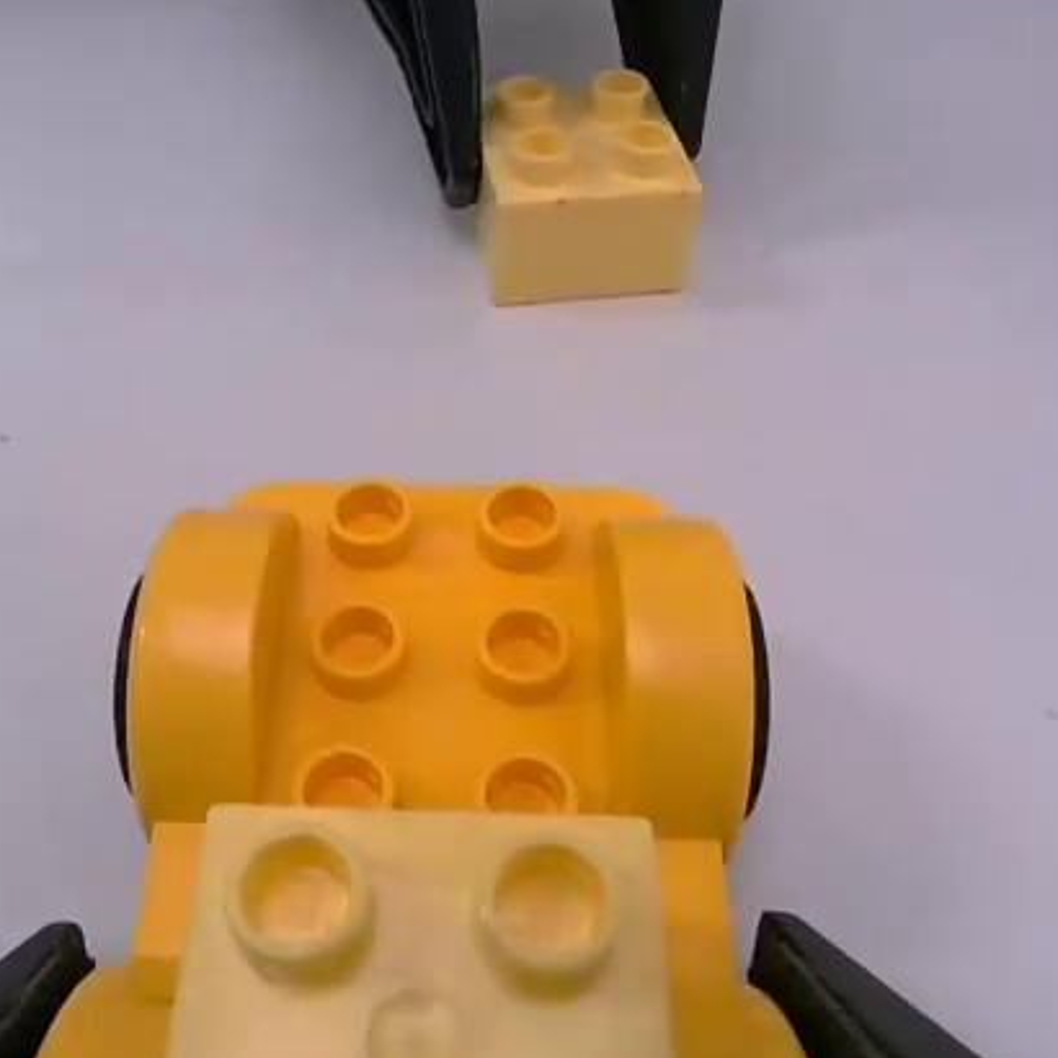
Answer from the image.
The paler yellow block at (587, 171) is roughly 3 cm across.
The paler yellow block at (587, 171) has a depth from the camera of 16 cm.
